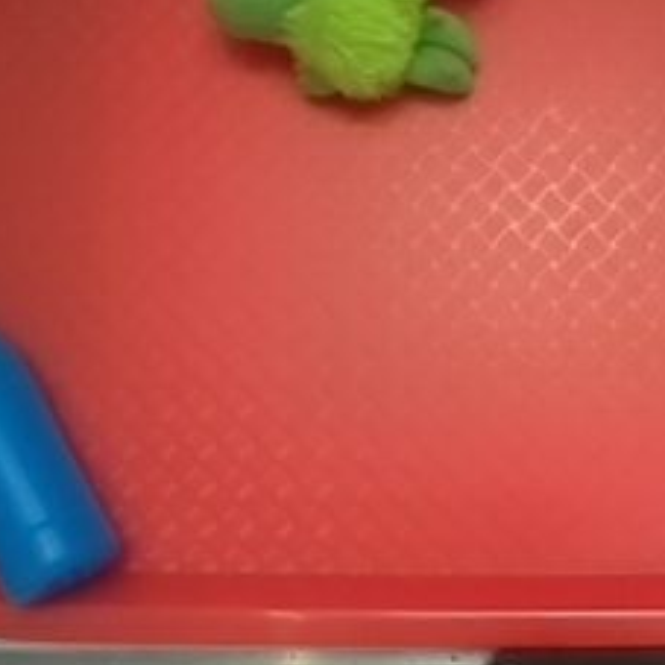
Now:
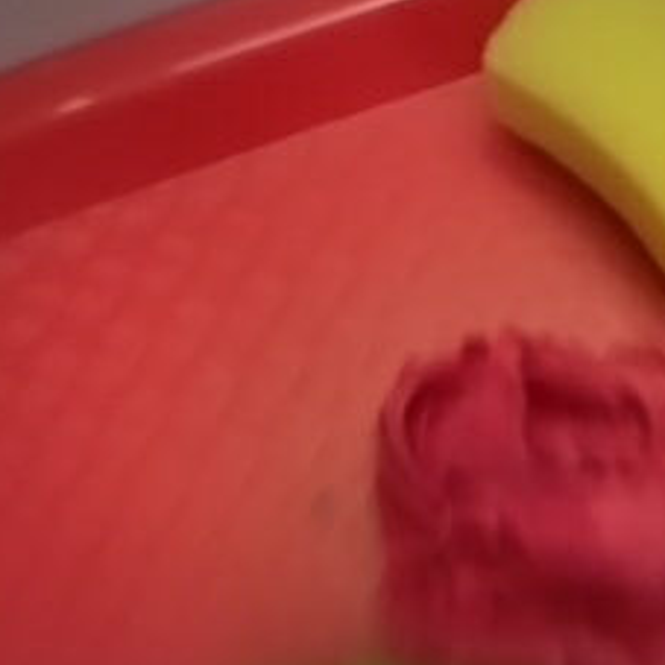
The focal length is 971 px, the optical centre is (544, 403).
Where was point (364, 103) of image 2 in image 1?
out of view
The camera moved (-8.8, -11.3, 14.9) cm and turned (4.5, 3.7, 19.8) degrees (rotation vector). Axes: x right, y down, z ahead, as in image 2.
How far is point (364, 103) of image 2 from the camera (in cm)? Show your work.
In image 1: out of view, so can't triangulate
Estimated depth ≈ 14.8 cm
